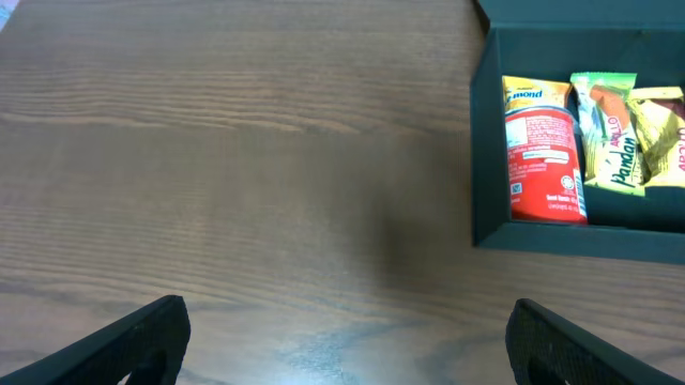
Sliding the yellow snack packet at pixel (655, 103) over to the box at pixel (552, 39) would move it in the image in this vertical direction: up.
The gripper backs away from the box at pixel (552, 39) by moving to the left.
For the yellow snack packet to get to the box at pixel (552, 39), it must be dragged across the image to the left.
